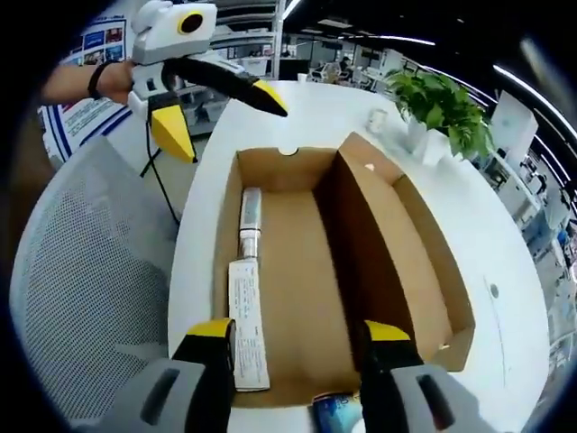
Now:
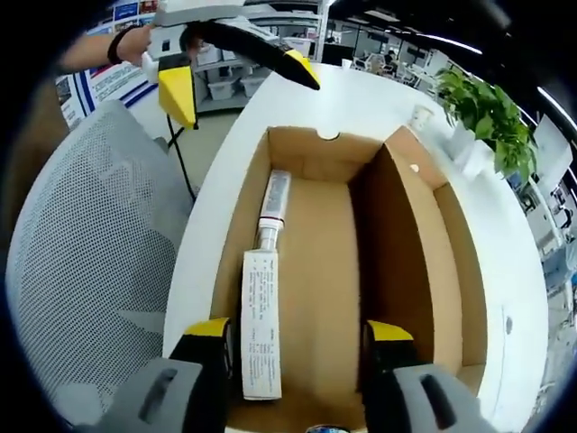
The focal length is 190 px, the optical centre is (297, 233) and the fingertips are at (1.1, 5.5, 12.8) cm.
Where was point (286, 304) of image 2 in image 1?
[269, 303]
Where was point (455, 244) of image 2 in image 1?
[420, 227]
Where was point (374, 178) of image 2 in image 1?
[335, 182]
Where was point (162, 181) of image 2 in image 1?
[149, 210]
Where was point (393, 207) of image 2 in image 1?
[353, 206]
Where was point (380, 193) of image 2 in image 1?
[341, 194]
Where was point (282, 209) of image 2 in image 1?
[258, 220]
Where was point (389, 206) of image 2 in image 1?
[349, 203]
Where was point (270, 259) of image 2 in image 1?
[251, 267]
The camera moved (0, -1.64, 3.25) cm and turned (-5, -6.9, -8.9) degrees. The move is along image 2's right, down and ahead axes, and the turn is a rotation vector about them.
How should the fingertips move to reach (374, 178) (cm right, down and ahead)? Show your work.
Match in image 1: (335, 182)
Lens distortion: small
With the camera's turn undone = (335, 182) rotated by (5, 6.9, 8.9) degrees = (370, 170)
Parallax in y = 170 - 178 = -8 px, too small to triangulate
Depth ≈ 23.1 cm
Right of the camera ≈ 10.3 cm
Down from the camera ≈ -7.3 cm
From the fingertips = (right, down, depth) - fingertips = (10.3, -7.3, 23.1) - (1.1, 5.5, 12.8) = (9.2, -12.8, 10.3) cm
Between the fingers? no
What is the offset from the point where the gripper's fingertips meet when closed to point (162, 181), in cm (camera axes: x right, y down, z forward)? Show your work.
Match in image 1: (149, 210)
Lens distortion: too large to triangulate
Depth ≈ 20.8 cm
Right of the camera ≈ -18.7 cm
Down from the camera ≈ -7.1 cm
From the fingertips = (right, down, depth) - fingertips = (-18.7, -7.1, 20.8) - (1.1, 5.5, 12.8) = (-19.8, -12.6, 8.0) cm
Between the fingers? no
